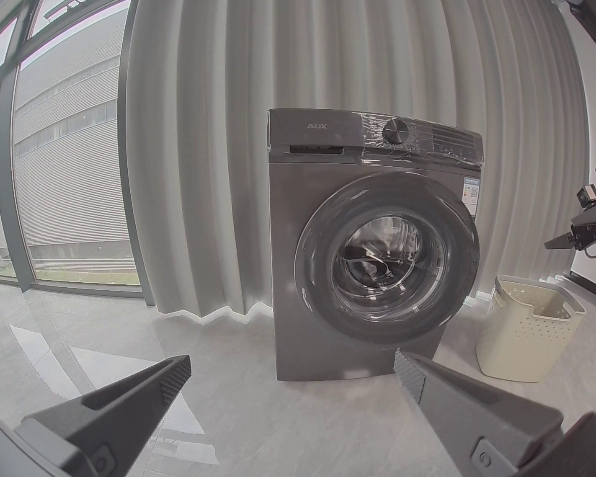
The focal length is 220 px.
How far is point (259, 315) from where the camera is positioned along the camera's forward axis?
1.08 metres

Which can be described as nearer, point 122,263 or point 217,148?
point 217,148

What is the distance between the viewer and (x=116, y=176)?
1004 mm

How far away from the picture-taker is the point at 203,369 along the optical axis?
2.329 ft

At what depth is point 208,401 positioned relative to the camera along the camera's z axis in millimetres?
580

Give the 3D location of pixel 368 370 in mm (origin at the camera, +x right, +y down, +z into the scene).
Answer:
(252, 461, 672)

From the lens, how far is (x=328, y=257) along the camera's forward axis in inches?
20.57

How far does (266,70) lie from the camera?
2.447ft

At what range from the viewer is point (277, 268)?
0.55 meters

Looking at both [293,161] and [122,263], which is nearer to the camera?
[293,161]

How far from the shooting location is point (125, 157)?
830mm

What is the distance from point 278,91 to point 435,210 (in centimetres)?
72.7

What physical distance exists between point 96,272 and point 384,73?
2.15 meters

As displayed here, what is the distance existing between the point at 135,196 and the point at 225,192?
425mm

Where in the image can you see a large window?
[53,143]

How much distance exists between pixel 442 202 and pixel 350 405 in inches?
26.12

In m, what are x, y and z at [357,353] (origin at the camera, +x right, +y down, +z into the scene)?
(0.197, 0.374, 0.645)

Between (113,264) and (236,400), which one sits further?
(113,264)
